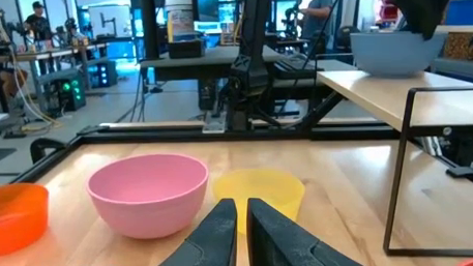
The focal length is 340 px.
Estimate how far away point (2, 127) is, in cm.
389.2
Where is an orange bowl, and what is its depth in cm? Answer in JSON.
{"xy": [9, 224], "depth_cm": 38.1}
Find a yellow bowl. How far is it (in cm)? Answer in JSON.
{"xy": [272, 185], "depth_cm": 47.5}
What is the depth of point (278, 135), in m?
0.744
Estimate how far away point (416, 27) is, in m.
0.486
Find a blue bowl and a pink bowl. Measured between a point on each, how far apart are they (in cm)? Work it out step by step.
Blue bowl: at (393, 54), depth ≈ 50.9 cm
Pink bowl: at (148, 187), depth ≈ 47.6 cm
Gap in the image plane ≈ 42.0 cm
Depth gap = 50.9 - 47.6 = 3.3 cm
Straight-line distance = sqrt(gap in the image plane^2 + depth gap^2) = sqrt(42.0^2 + 3.3^2) = 42.1 cm
